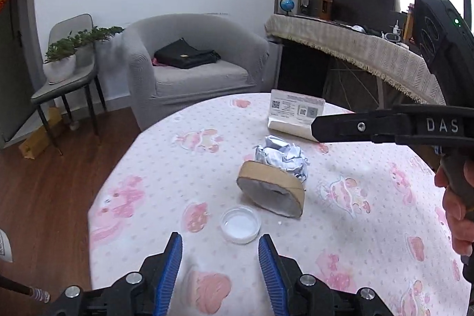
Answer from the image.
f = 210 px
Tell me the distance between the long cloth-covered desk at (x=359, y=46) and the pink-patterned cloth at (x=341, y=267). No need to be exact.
~105 cm
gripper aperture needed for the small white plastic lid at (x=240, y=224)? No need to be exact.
~3 cm
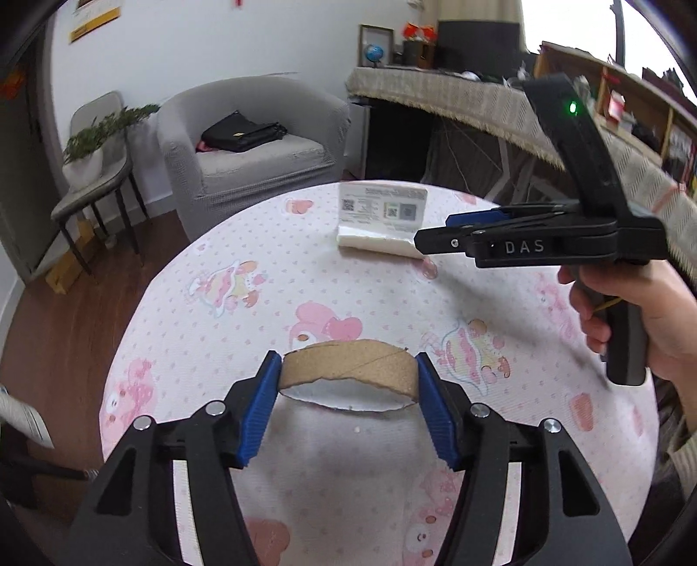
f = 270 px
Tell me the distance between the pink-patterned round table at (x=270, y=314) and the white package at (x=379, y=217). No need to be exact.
~12 cm
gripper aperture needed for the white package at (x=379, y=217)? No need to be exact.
~7 cm
